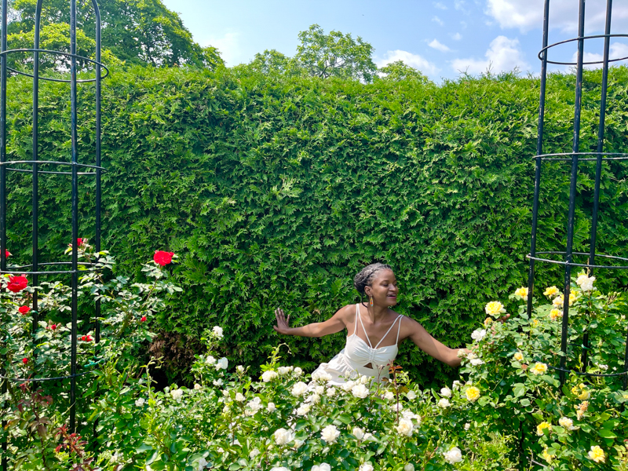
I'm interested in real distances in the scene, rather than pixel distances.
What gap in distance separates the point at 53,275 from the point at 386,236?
330 cm

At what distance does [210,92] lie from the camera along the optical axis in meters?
3.73

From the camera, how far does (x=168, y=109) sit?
3760 mm

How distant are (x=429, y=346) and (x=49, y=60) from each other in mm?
14566

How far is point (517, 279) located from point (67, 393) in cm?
352

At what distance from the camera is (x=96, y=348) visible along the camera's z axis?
8.02ft

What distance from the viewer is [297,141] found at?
144 inches

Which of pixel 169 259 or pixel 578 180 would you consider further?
pixel 578 180

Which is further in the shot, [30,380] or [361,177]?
[361,177]

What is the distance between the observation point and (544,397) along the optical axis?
6.68ft

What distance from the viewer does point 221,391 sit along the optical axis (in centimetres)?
211

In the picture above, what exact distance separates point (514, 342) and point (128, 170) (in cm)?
350

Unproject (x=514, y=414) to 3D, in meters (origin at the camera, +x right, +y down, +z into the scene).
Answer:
(1.05, 0.94, 2.09)

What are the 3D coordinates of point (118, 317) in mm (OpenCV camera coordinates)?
(-1263, 531, 2570)

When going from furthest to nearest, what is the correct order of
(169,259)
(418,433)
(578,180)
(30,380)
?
(578,180) > (169,259) > (30,380) > (418,433)

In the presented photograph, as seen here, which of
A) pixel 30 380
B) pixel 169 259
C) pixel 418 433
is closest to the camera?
pixel 418 433

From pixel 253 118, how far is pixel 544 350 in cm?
299

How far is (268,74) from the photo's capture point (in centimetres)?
400

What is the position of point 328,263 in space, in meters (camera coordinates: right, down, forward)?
(0.13, 0.26, 3.66)

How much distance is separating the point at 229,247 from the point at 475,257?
2164 mm

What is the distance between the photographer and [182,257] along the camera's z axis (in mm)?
3676

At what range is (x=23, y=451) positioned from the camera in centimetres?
202

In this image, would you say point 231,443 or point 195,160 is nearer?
point 231,443
